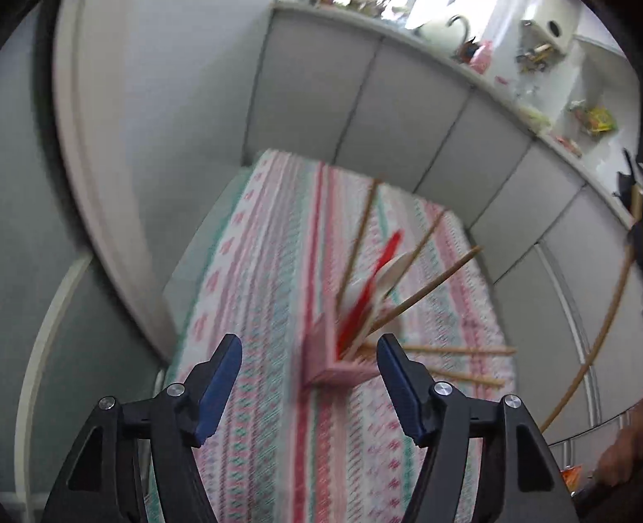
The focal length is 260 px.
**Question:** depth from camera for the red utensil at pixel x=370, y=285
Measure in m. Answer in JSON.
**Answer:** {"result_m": 0.236}

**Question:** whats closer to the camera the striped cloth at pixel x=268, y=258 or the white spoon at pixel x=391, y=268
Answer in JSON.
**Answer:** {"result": "white spoon"}

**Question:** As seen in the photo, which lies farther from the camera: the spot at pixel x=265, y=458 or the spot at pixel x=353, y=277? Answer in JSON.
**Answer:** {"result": "spot at pixel x=353, y=277"}

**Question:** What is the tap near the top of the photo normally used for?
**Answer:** It supplies running water for jobs such as washing dishes and filling pots.

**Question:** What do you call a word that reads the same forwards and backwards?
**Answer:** A palindrome

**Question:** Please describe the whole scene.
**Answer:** A wide-angle view shows a kitchen with grey cabinets curving around a table covered in a striped, patterned cloth. A pink holder with wooden sticks and red and white utensils sits on the cloth. Two dark gripper jaws come in from the bottom of the picture.

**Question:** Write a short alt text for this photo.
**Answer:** A gripper's two dark jaws reach toward a pink holder of utensils on a patterned cloth in a kitchen.

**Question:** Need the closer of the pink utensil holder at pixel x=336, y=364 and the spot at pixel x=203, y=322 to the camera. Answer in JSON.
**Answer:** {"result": "pink utensil holder at pixel x=336, y=364"}

